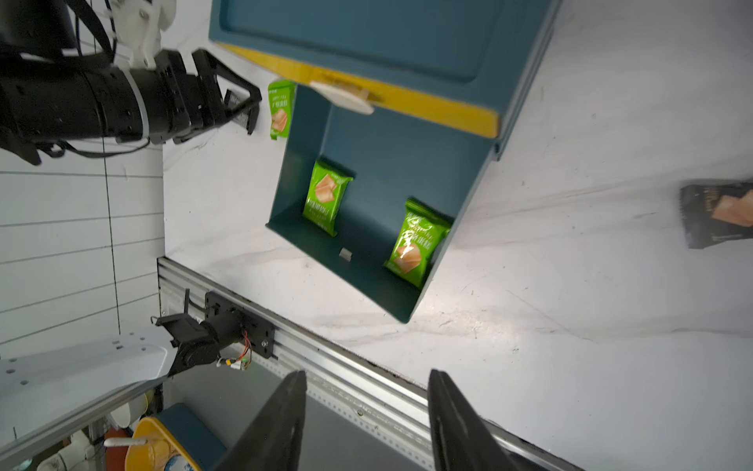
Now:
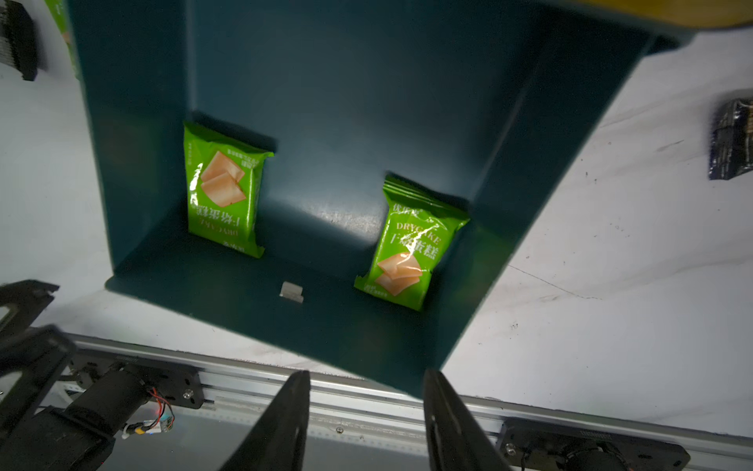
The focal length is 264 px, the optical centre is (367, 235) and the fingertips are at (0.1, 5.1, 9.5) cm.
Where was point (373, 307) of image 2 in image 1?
[392, 279]
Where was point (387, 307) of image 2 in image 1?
[400, 282]
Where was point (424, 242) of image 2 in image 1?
[424, 238]
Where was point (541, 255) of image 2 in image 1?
[538, 288]
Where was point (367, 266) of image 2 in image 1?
[391, 252]
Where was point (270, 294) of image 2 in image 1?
[334, 254]
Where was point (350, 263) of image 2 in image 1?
[382, 250]
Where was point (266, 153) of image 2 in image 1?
[349, 178]
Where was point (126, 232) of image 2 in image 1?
[278, 205]
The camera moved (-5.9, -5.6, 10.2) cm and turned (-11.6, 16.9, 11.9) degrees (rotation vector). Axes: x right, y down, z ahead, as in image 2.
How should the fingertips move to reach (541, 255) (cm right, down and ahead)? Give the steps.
Same point in image 1: (538, 288)
Lens distortion: small
Without the rotation = (538, 288) rotated by (11.6, -16.9, -11.9) degrees = (443, 207)
Parallax in x = 443 - 541 = -98 px
Pixels from centre = 443 - 367 = 76 px
Depth = (focal length * move right - pixels from centre * move ahead) / parallax = (264 * (-5.9) - 76 * 10.2) / (-98) = (-1557.6 - 775.2) / (-98) = -2332.8 / (-98) = 23.8 cm
Right of the camera = (x - centre x) * depth / focal length = (541 - 367) * 23.8 / 264 = 15.7 cm
Down from the camera = (y - centre y) * depth / focal length = (255 - 235) * 23.8 / 264 = 1.8 cm
From the fingertips = (right, down, depth) - fingertips = (15.7, 1.8, 23.8) - (0.1, 5.1, 9.5) = (15.6, -3.3, 14.3) cm
Between the fingers? no
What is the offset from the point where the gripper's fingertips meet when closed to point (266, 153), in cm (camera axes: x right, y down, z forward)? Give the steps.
Same point in image 1: (349, 178)
Lens distortion: small, but non-square pixels can throw off triangulation
Depth by eye ~ 18.2 cm
Right of the camera ~ -7.0 cm
Down from the camera ~ -5.3 cm
From the fingertips = (right, down, depth) - fingertips = (-7.0, -5.3, 18.2) - (0.1, 5.1, 9.5) = (-7.1, -10.4, 8.7) cm
Between the fingers? no
